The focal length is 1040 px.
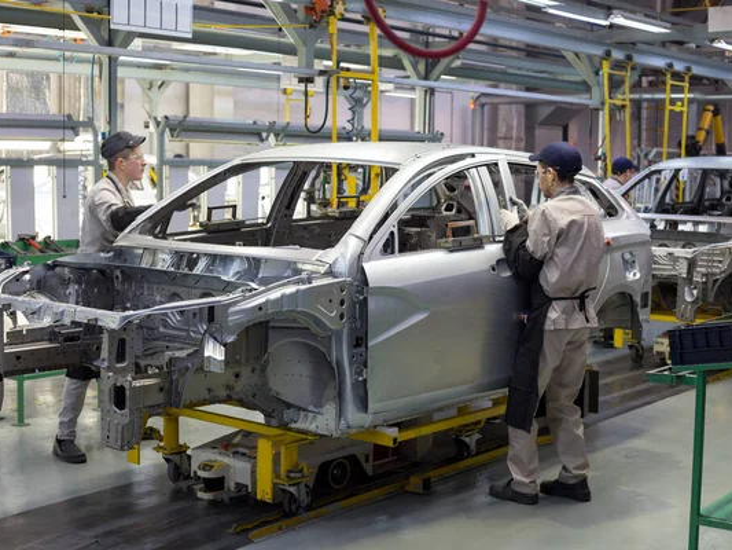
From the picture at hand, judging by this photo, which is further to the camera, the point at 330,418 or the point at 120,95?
the point at 120,95

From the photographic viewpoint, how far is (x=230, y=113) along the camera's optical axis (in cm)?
1827

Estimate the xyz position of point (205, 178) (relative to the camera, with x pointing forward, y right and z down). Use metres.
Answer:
(5.91, -0.92, -0.55)

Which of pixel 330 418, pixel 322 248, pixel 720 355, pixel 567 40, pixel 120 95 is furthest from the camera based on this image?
pixel 120 95

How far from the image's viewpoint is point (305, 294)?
4434 mm

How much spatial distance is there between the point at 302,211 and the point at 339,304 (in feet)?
8.53

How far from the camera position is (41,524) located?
4.92 meters

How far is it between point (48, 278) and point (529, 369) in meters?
2.48

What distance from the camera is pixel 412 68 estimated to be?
507 inches

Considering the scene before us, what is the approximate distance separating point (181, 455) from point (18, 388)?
5.60 ft

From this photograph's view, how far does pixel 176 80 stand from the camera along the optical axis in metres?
13.7

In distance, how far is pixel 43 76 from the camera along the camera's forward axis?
18.0 m

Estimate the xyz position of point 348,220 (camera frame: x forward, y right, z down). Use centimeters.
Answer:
(652, -11, -34)

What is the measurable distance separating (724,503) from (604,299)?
222cm

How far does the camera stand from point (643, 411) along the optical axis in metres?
7.32

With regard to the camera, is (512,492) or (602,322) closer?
(512,492)

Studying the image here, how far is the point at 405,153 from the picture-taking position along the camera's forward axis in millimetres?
5443

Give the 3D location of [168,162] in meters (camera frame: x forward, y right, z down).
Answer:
(10.62, -2.02, -1.15)

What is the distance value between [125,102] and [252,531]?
14415mm

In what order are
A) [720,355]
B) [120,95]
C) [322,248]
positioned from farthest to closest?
[120,95] → [322,248] → [720,355]

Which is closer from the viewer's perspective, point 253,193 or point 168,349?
point 168,349

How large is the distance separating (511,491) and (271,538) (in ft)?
4.34

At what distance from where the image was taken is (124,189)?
20.2ft
